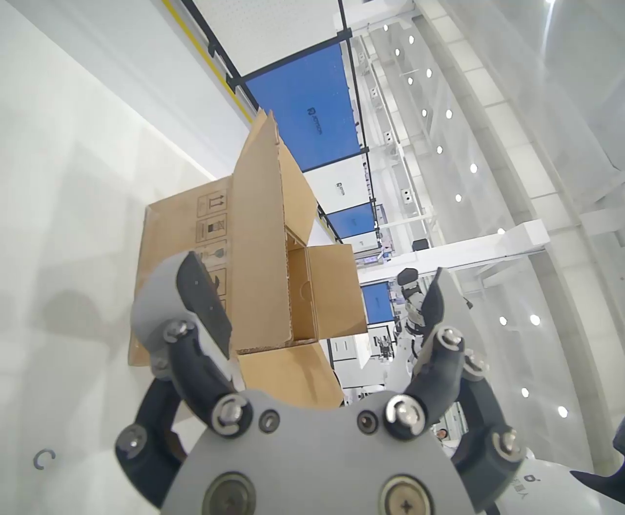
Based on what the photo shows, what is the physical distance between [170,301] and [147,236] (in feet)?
1.07

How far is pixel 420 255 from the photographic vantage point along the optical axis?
6222 mm

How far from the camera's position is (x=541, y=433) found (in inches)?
189.69

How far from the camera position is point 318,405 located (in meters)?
0.36

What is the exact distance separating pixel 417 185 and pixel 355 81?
5.19 meters

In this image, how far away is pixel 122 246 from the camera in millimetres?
308

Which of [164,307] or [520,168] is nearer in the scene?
[164,307]

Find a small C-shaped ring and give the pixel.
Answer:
(44, 458)

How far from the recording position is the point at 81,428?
0.22 m

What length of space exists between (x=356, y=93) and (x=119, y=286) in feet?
9.39

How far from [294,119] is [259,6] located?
41.00 inches

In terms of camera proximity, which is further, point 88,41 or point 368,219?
point 368,219

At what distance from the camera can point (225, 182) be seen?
0.32 meters

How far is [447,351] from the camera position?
7.6 centimetres

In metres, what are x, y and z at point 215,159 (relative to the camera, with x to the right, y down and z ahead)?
(-0.756, -0.708, 1.663)

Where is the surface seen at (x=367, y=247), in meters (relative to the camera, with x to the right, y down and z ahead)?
(1.298, -0.271, 6.241)

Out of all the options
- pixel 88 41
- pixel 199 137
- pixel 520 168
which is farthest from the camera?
pixel 520 168

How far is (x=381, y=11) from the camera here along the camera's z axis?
17.338 ft
